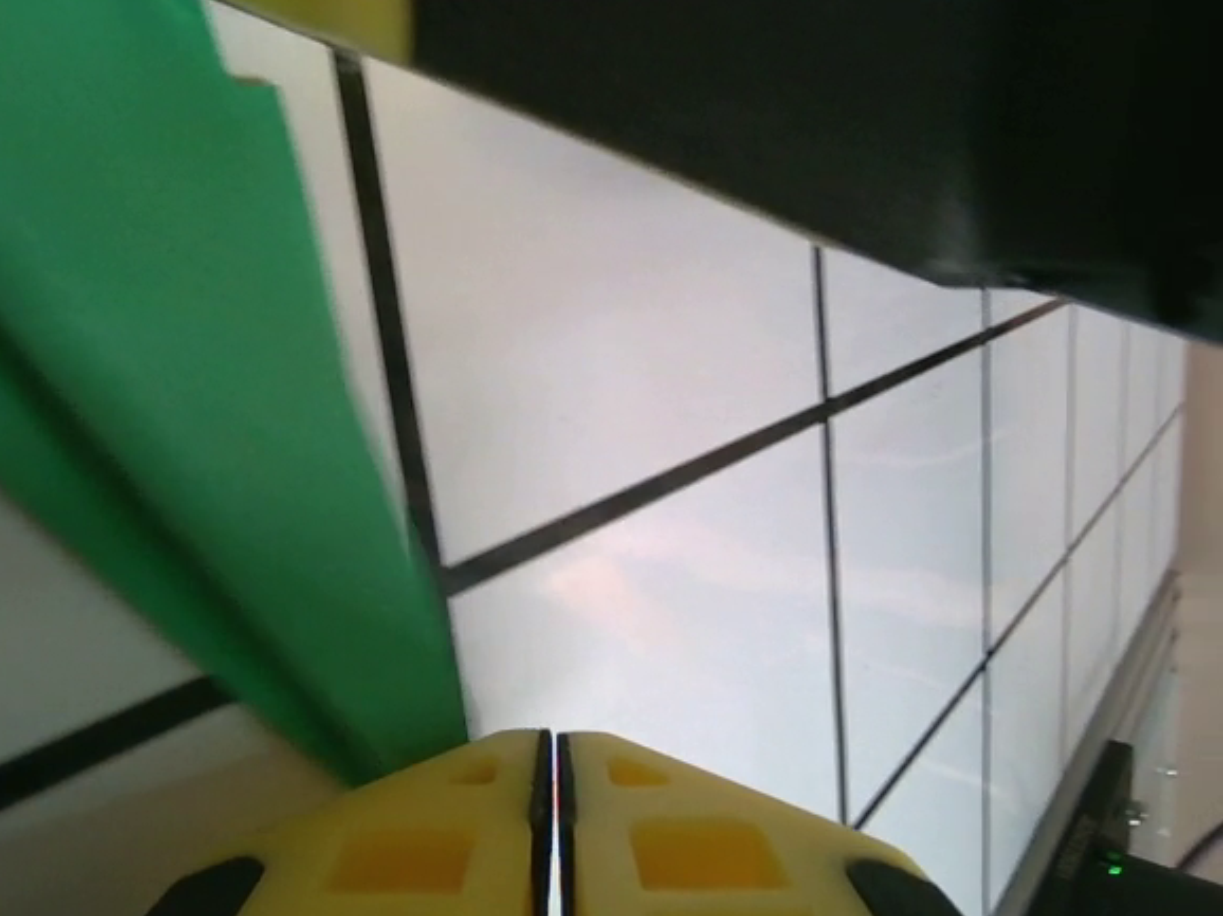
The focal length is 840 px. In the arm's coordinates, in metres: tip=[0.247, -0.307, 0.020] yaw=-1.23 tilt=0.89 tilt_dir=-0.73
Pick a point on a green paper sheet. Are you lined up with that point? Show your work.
Green paper sheet: pixel (98, 295)
Where the gripper would land if lowered vertically: (472, 734)
Error right in the picture ≈ -0.041 m
Error up in the picture ≈ 0.051 m
Picture right, in the arm's axes = (cos(yaw), sin(yaw)) = (cos(-1.23), sin(-1.23)) = (0.334, -0.942)
Picture up, in the arm's axes = (-sin(yaw), cos(yaw)) = (0.942, 0.334)
Move = error right · picture right + error up · picture up = -0.041 · (0.334, -0.942) + 0.051 · (0.942, 0.334) = (0.034, 0.056) m
Target = tip + move = (0.247, -0.307) + (0.034, 0.056) = (0.281, -0.251) m
Length of the move = √(0.034² + 0.056²) = 0.066 m
Lined up (within 0.02 m)? 0.066 ≥ 0.02, so no
